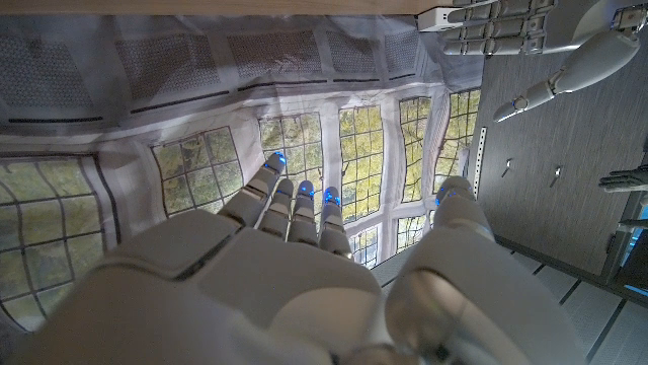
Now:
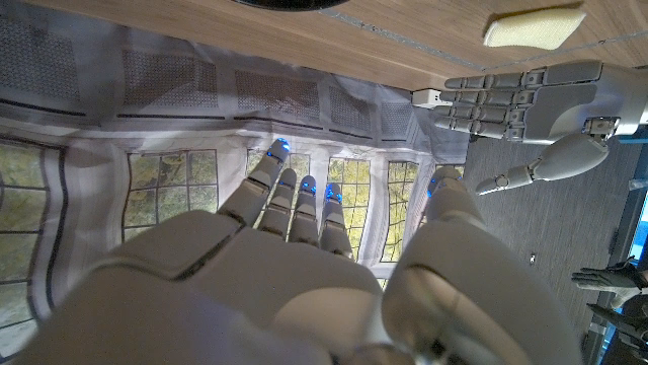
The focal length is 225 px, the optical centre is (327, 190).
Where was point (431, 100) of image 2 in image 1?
[439, 21]
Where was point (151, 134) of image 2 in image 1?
[166, 123]
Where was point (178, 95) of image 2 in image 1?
[180, 78]
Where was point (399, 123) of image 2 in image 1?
[406, 56]
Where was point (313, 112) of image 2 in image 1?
[314, 64]
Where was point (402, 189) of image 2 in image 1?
[416, 127]
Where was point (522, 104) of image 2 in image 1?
[543, 8]
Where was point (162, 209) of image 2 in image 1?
[195, 192]
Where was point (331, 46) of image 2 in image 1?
out of view
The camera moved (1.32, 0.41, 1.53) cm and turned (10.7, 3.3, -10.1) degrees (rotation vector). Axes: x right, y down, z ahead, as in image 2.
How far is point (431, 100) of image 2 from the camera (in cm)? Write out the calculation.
In image 1: (439, 21)
Lens distortion: small, but non-square pixels can throw off triangulation
Estimated depth ≈ 77.5 cm
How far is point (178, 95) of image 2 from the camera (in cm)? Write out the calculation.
In image 1: (180, 78)
Lens distortion: small, but non-square pixels can throw off triangulation
Estimated depth ≈ 46.5 cm
